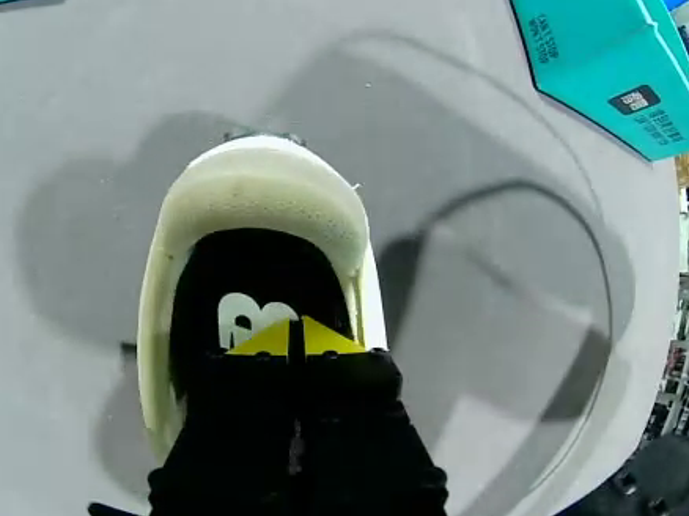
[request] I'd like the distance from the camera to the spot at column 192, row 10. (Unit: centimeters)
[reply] 14.9 centimeters from the camera.
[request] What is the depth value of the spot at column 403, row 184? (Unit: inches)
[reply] Somewhere near 7.8 inches.
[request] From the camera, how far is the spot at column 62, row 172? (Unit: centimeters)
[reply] 13.1 centimeters.
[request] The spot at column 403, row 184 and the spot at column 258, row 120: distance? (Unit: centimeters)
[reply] The distance is about 9.3 centimeters.
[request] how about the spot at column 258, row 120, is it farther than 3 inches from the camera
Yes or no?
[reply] Yes
